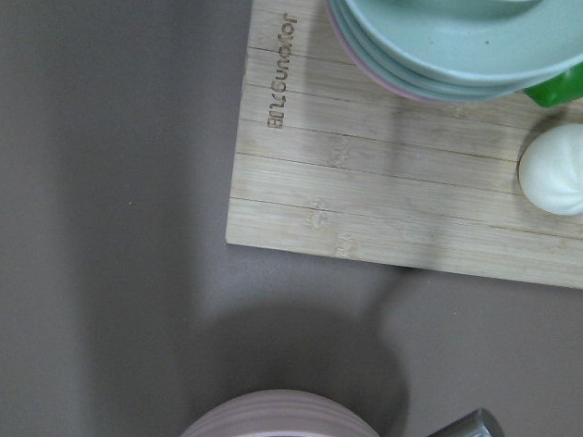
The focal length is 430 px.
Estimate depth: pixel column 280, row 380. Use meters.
0.343

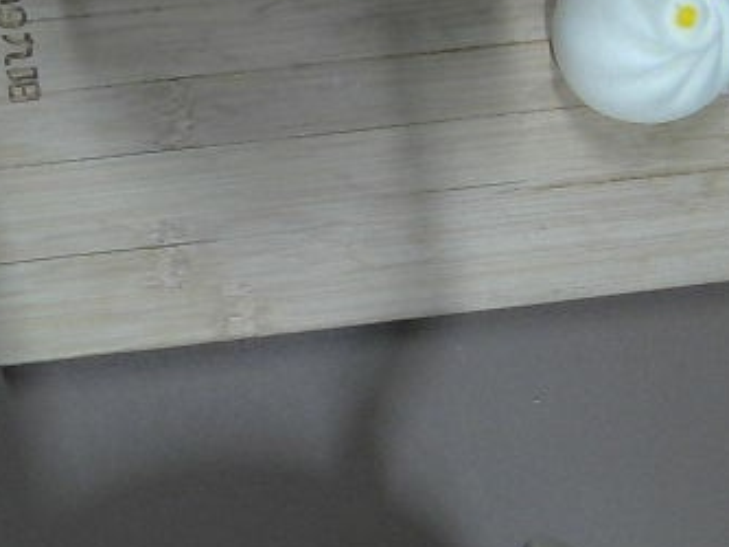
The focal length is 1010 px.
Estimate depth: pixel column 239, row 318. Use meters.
0.331

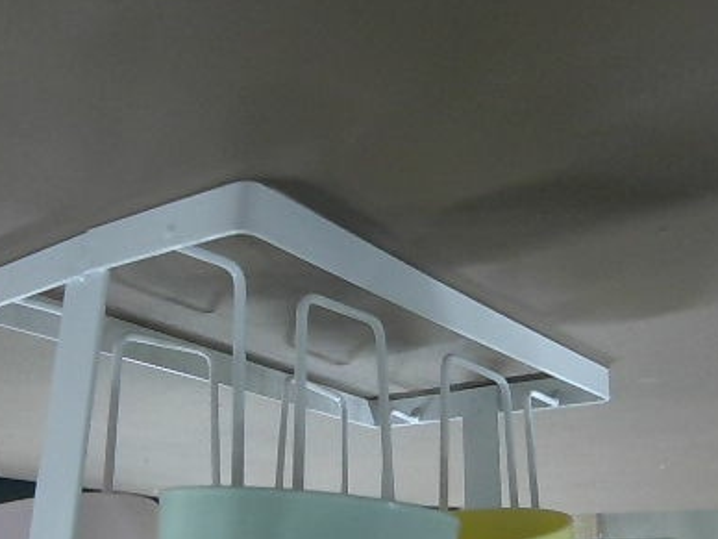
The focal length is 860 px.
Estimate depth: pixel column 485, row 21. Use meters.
0.158

